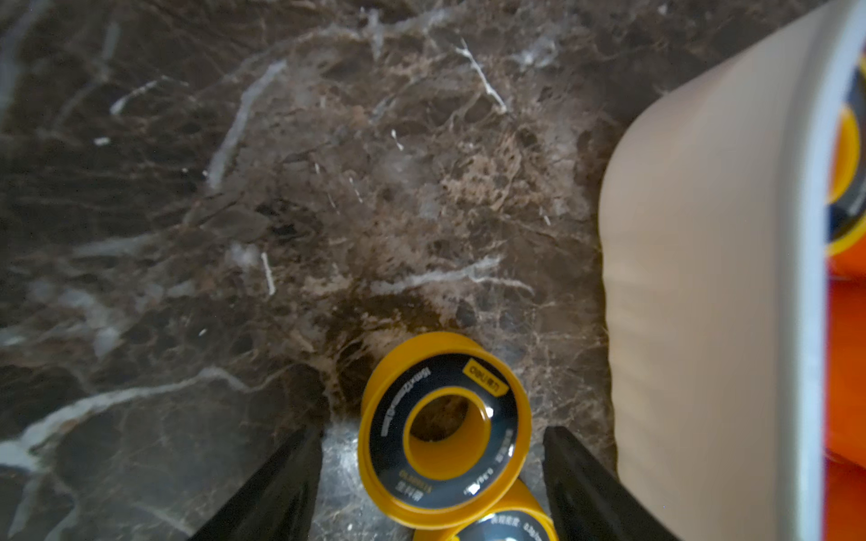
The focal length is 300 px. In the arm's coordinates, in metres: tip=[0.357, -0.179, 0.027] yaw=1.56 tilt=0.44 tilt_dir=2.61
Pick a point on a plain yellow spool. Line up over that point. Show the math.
Plain yellow spool: at (434, 483)
Spot straight below the gripper: (419, 413)
Error right in the picture ≈ 0.001 m
Error up in the picture ≈ -0.014 m
Picture right, in the arm's axes = (cos(yaw), sin(yaw)) = (cos(1.56), sin(1.56)) = (0.011, 1.000)
Picture up, in the arm's axes = (-sin(yaw), cos(yaw)) = (-1.000, 0.011)
Move = error right × picture right + error up × picture up = 0.001 × (0.011, 1.000) + (-0.014) × (-1.000, 0.011) = (0.014, 0.001) m
New position = tip + move = (0.357, -0.179) + (0.014, 0.001) = (0.371, -0.178) m
Length of the move = √(0.014² + 0.001²) = 0.014 m
Already lined up (within 0.02 m)? 0.014 < 0.02, so yes
